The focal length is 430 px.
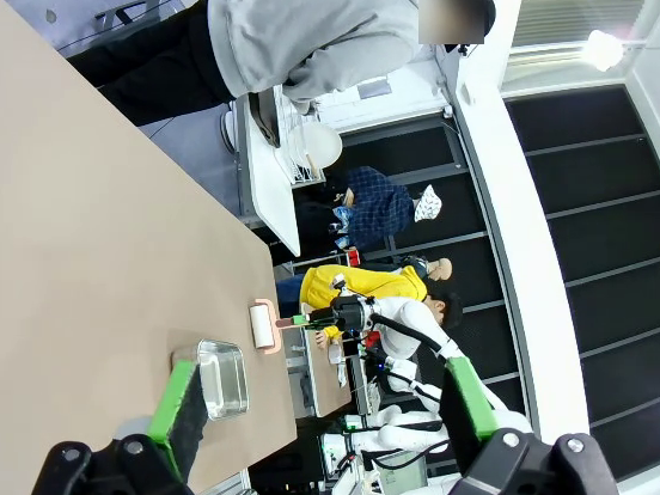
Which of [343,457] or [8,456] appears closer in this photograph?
[8,456]

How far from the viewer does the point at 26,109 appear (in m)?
0.393

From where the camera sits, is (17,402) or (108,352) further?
(108,352)

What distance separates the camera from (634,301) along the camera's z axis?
13.211ft

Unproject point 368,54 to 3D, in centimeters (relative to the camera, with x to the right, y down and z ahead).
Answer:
(10.2, -49.7, 104.4)

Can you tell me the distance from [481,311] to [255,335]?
13.896 ft

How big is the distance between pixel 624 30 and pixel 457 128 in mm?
2643

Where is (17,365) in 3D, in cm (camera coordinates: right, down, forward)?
(-29.4, 11.2, 32.5)

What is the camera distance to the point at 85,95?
1.691 feet

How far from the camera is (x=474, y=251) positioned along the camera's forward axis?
4989 mm

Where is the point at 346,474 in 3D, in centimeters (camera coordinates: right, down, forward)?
(9.6, 125.5, 219.0)

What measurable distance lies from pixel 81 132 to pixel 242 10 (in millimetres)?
713

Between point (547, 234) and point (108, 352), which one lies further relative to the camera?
point (547, 234)

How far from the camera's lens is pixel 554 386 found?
13.220 ft

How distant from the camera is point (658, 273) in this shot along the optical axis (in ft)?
13.123

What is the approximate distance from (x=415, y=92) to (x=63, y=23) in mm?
4830

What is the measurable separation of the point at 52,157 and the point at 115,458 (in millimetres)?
462

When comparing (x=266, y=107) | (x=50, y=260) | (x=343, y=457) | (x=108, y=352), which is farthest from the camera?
(x=343, y=457)

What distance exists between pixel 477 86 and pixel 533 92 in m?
0.793

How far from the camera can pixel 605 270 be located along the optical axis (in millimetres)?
4231

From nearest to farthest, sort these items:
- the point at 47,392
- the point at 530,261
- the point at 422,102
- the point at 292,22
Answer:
the point at 47,392
the point at 292,22
the point at 530,261
the point at 422,102

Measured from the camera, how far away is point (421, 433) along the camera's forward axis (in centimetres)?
194.3

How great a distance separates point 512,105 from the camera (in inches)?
199.84
